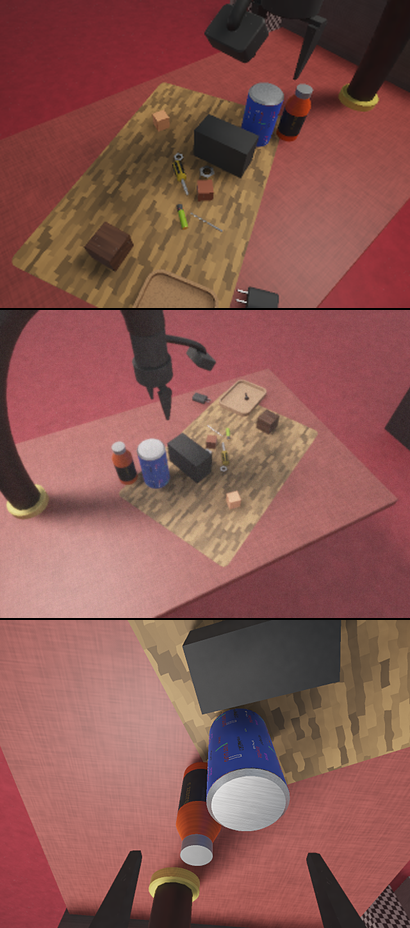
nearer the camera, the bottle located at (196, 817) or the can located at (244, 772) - the can
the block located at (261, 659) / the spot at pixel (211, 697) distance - 45mm
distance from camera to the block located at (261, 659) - 194mm
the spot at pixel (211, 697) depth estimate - 212mm
